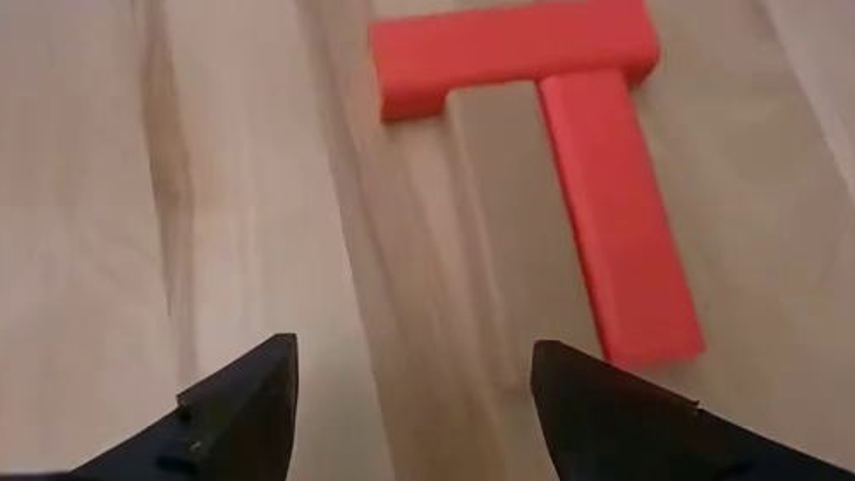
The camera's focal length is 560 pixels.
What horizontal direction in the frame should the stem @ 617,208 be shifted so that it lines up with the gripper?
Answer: left
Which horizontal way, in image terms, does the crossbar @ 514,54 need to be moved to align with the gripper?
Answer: left
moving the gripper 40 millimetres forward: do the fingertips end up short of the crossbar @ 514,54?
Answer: yes
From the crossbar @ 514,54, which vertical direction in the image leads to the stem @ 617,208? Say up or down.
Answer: down
